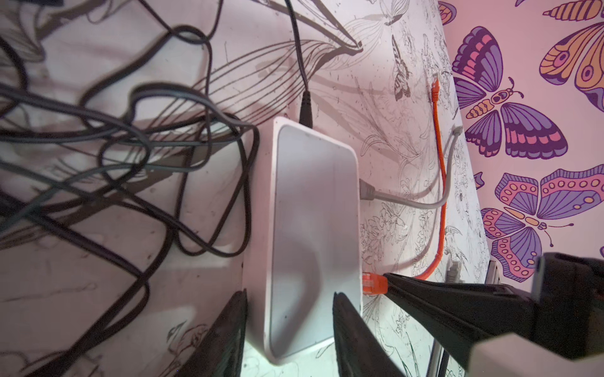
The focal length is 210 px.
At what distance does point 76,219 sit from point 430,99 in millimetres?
459

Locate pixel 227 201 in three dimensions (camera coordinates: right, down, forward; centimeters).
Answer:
(-3.1, 0.8, 10.4)

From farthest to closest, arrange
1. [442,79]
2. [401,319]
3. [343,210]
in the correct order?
[442,79], [401,319], [343,210]

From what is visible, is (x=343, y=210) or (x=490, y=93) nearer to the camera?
(x=343, y=210)

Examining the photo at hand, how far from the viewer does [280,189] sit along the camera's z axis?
0.099 metres

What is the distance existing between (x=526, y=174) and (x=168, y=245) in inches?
29.09

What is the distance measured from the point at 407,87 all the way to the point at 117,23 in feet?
1.053

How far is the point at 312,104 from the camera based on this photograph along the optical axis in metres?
0.156

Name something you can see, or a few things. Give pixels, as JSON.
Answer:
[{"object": "orange cable", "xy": [443, 219]}]

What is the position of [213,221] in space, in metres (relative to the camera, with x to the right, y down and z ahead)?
(-0.036, 0.016, 0.099)

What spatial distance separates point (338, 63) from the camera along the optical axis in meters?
0.186

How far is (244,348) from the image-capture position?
3.99 inches

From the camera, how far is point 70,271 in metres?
0.068

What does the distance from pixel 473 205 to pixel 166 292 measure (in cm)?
62.9

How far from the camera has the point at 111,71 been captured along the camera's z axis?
3.17 inches

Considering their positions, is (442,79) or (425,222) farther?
(442,79)

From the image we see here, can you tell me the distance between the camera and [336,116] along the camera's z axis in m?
0.174

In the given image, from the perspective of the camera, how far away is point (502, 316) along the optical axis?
0.108 metres
